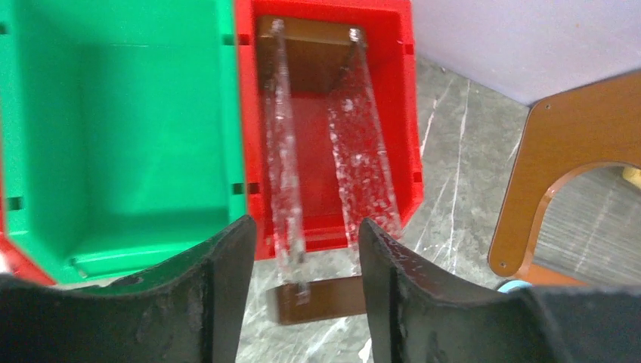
### Kindly provide the distance between point (468, 48) and point (203, 338). (in centimeters) Answer in a sentence.
The real-world distance between point (468, 48) and point (203, 338) is approximately 31.6cm.

### Point (203, 338) is how far from the camera (centimeters)? Answer in a sentence.
From where the picture was taken, point (203, 338) is about 7.2cm away.

### Estimate the distance that separates point (271, 132) and point (190, 206). (in centimeters) Answer in a sentence.
The actual distance between point (271, 132) and point (190, 206) is close to 11.4cm.

### How far is point (425, 220) to point (57, 19) (centimeters)? Answer in a sentence.
The segment joining point (425, 220) and point (57, 19) has a length of 31.7cm.

### Does point (376, 207) fall at a range of less than 10cm from the camera?
No

### From the camera's point of view, is point (468, 48) more than 10cm away?
Yes

### How do point (190, 206) and point (425, 220) compare, which is closer to the camera? Answer in a sentence.
Of point (190, 206) and point (425, 220), the one in front from the camera's view is point (190, 206).

